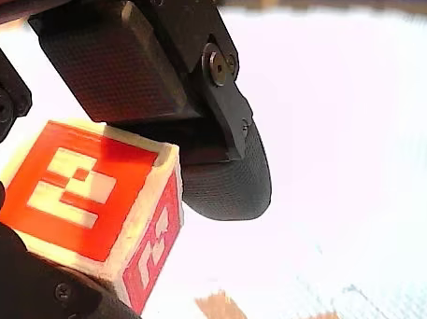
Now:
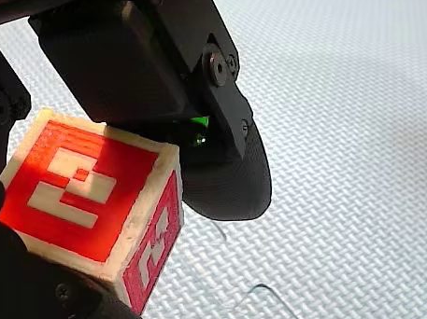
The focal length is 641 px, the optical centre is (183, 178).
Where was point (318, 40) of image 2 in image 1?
[394, 112]
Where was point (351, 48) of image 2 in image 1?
[422, 120]
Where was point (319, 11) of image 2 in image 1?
[394, 90]
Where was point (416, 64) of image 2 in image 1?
out of view
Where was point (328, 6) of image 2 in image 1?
[402, 86]
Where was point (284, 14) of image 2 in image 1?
[364, 91]
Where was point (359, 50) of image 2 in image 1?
out of view
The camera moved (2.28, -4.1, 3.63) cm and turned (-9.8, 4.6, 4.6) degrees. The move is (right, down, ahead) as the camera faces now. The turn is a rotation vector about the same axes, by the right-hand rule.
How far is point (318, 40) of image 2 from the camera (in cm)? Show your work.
Match in image 1: (394, 112)
Lens distortion: too large to triangulate
Depth by eye ~ 36.9 cm
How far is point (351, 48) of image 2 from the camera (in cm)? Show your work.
Match in image 1: (422, 120)
Lens distortion: too large to triangulate
Depth by eye ~ 36.3 cm
